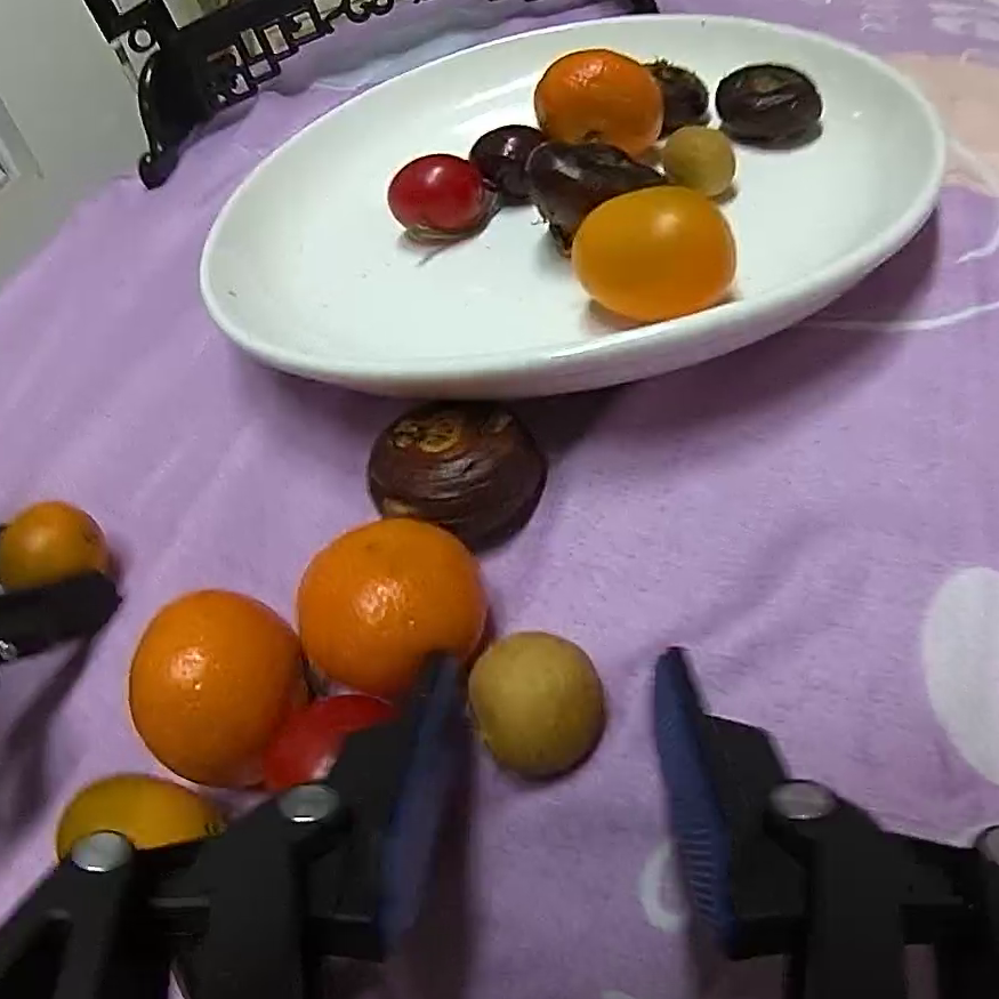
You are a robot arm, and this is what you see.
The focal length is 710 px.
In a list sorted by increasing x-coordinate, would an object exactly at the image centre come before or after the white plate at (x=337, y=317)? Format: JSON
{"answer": "after"}
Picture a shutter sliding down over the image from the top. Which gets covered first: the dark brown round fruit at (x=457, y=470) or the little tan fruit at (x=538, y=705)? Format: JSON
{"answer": "the dark brown round fruit"}
